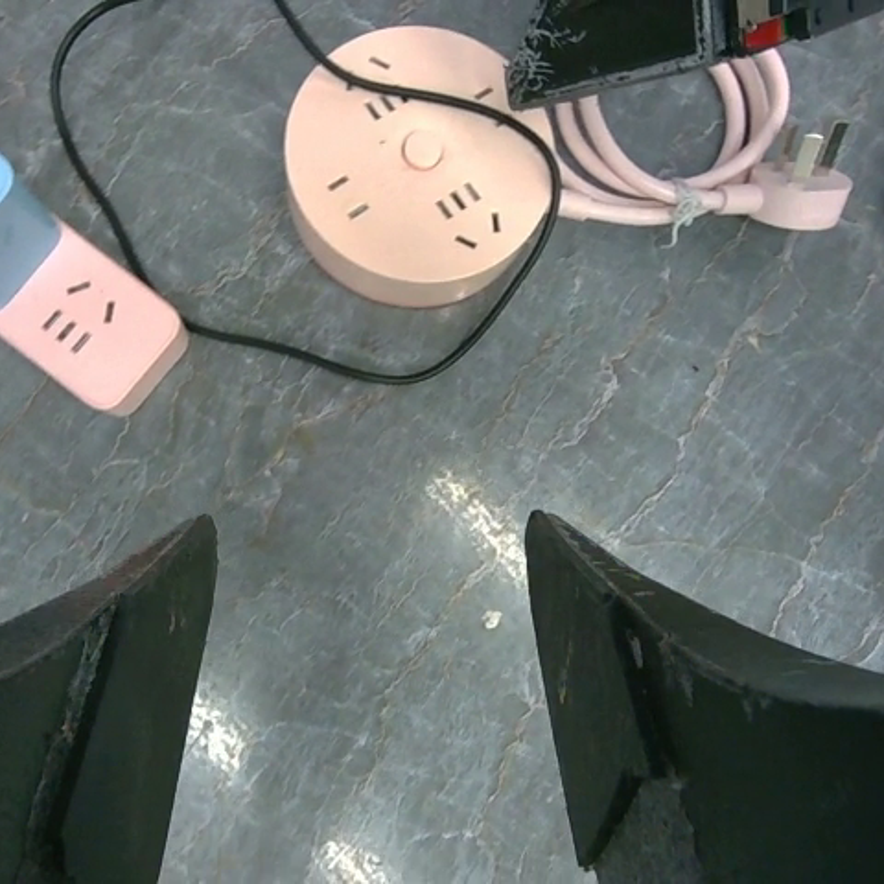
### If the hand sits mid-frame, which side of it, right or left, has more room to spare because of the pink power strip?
Right.

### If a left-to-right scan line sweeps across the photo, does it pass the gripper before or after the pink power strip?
After.

